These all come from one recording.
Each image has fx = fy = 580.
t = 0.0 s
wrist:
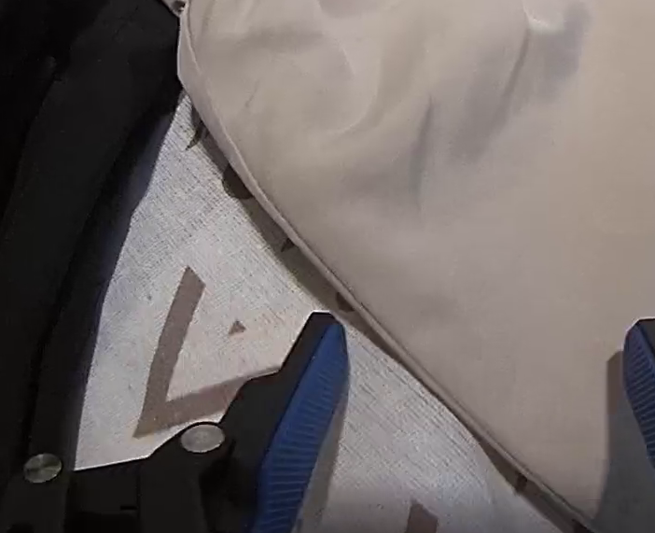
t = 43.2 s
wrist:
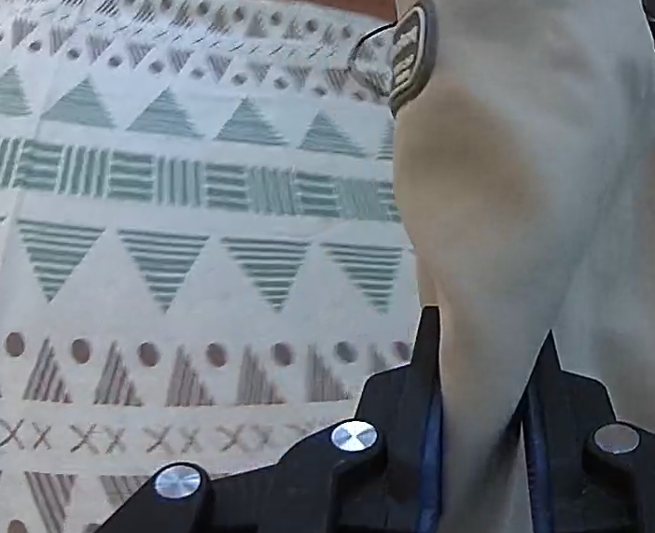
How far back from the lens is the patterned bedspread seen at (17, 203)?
Around 0.377 meters

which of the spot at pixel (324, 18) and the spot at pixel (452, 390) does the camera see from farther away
The spot at pixel (324, 18)

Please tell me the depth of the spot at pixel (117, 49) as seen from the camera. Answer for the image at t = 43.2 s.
Around 0.521 meters

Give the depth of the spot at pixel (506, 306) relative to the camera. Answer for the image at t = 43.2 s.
Around 0.086 meters

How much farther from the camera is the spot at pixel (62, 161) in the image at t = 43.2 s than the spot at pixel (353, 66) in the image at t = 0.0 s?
0.281 meters

